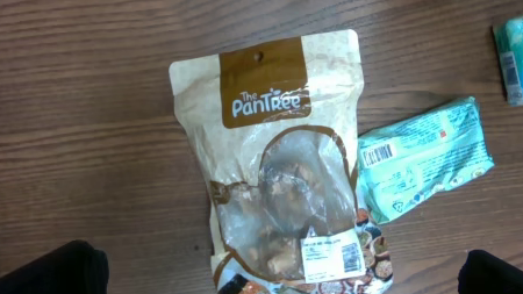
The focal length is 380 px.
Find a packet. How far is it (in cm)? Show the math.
Location: (423, 153)
Edges: (358, 183), (483, 139)
Span in the image = √((483 − 358)² + (183 − 139)²) = 133 px
Real span ≈ 10.9 cm
Distance = focal length × real span / span in the image = 380 × 10.9 / 133 = 31.1 cm
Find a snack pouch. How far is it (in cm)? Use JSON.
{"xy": [265, 97], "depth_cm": 29.0}
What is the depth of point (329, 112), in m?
0.300
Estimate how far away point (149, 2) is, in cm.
30.9
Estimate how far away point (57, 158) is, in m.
0.310
